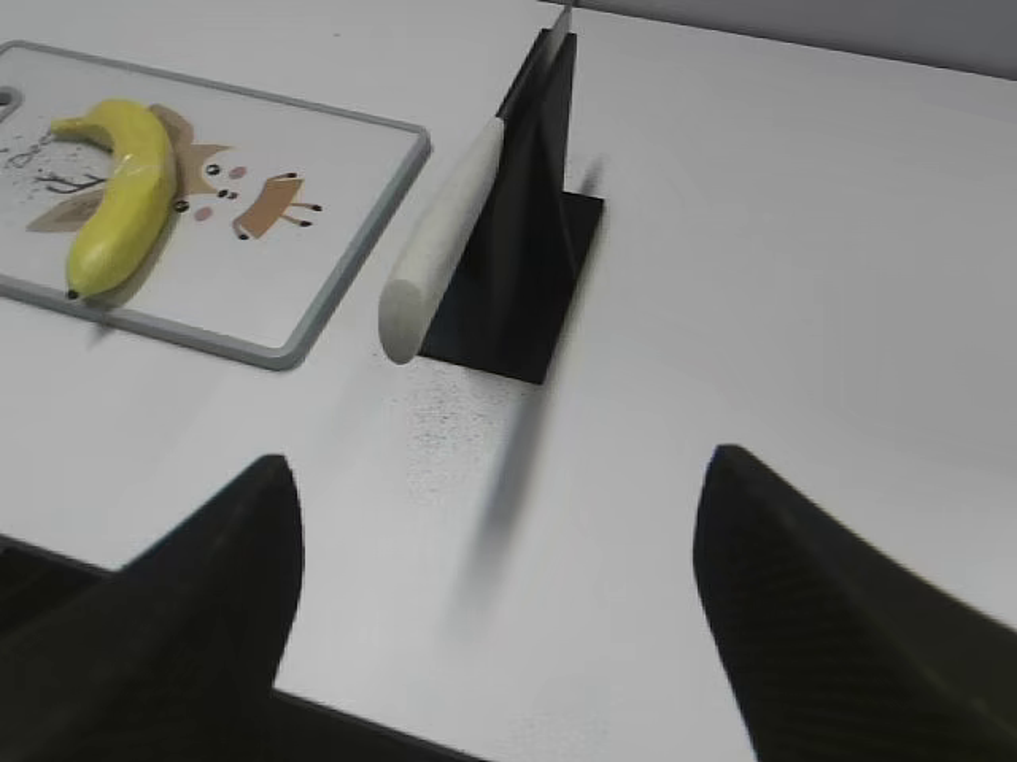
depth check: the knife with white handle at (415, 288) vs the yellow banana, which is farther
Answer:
the yellow banana
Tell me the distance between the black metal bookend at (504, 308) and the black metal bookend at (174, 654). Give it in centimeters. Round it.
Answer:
36 cm
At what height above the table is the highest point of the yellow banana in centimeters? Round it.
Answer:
4 cm
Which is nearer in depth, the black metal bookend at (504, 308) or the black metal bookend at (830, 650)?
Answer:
the black metal bookend at (830, 650)
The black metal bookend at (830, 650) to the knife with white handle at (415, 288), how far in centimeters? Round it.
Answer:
22 cm
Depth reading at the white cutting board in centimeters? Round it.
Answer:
51 cm
